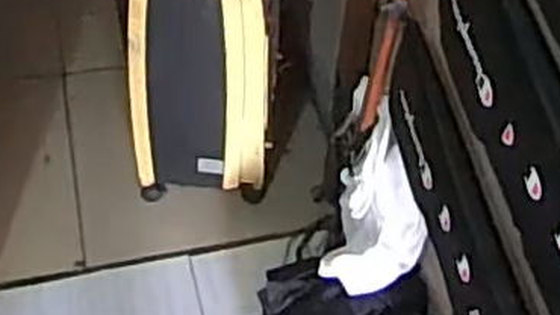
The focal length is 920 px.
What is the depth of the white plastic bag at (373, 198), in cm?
161.4
